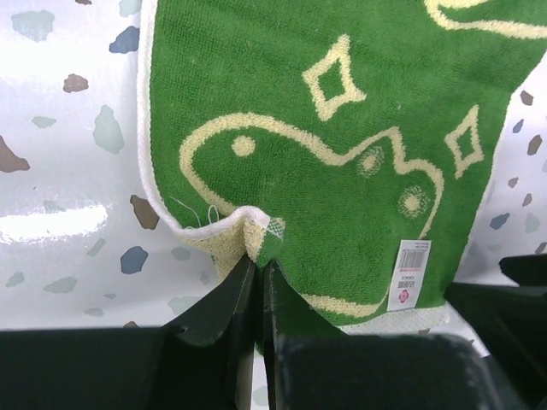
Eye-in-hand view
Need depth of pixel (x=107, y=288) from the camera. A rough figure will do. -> about 168 millimetres
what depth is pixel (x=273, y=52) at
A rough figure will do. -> about 162 millimetres
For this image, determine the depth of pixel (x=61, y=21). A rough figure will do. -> about 137 millimetres
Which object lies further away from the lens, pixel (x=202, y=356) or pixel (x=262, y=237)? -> pixel (x=262, y=237)
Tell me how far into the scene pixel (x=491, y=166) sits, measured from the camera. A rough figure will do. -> about 230 millimetres
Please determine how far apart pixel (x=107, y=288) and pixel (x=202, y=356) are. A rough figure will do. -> about 149 millimetres
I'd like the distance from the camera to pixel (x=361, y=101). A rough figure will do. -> about 178 millimetres
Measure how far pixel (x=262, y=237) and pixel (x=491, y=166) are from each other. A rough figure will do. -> about 184 millimetres
